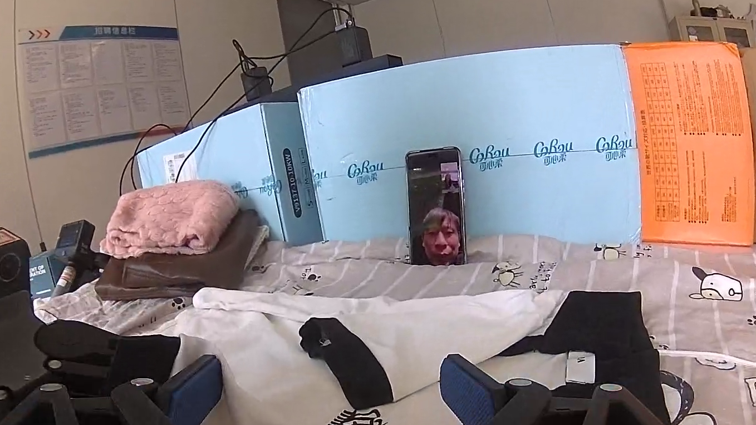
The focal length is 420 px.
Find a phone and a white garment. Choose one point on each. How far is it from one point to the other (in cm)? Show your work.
Phone: at (436, 216), depth ≈ 51.5 cm
White garment: at (285, 407), depth ≈ 26.5 cm
Difference in the image plane ≈ 22.7 cm
Depth difference = 51.5 - 26.5 = 25.0 cm
Distance = √(difference in the image plane² + depth difference²) = √(22.7² + 25.0²) = 33.8 cm
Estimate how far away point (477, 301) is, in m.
0.339
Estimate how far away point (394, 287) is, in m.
0.473
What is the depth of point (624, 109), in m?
0.403
